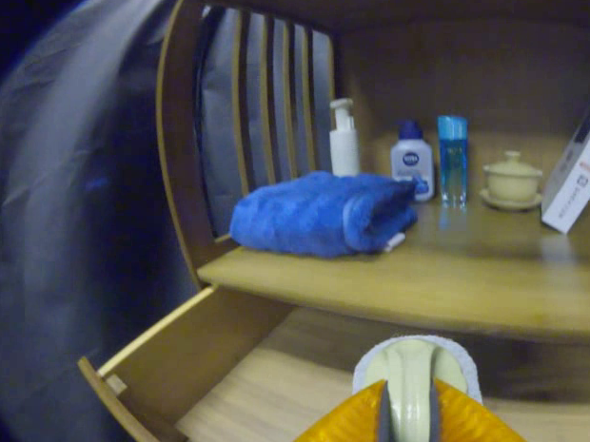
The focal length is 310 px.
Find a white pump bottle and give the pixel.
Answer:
(344, 140)

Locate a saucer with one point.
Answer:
(512, 204)

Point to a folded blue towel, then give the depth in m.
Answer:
(320, 214), 0.263 m

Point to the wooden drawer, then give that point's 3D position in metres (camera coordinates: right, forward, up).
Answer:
(177, 368), at (-0.130, 0.261, -0.151)

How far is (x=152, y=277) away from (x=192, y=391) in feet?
1.626

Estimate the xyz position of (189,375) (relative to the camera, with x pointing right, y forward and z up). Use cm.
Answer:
(-12.3, 27.0, -16.5)

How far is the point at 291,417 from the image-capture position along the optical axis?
22.7cm

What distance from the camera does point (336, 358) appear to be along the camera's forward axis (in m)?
0.287

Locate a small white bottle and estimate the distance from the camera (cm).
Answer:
(413, 161), 40.5 cm

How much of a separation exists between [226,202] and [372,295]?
1.947 feet

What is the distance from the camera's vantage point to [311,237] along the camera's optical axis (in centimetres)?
26.8

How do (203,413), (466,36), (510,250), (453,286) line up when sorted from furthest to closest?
(466,36)
(203,413)
(510,250)
(453,286)

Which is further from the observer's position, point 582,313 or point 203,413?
point 203,413

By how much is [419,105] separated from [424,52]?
0.108m

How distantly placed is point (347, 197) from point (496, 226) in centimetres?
16.9

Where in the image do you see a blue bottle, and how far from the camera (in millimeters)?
(452, 159), 358 millimeters

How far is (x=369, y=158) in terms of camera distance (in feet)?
1.702

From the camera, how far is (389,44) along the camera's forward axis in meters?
0.433

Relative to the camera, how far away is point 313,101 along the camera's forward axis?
45.5 cm

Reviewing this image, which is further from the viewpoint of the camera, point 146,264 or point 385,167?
point 146,264

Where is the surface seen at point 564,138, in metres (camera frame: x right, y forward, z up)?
(0.364, 0.312, 0.162)

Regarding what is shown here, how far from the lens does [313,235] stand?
26.6cm

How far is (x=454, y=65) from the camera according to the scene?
38.3 cm
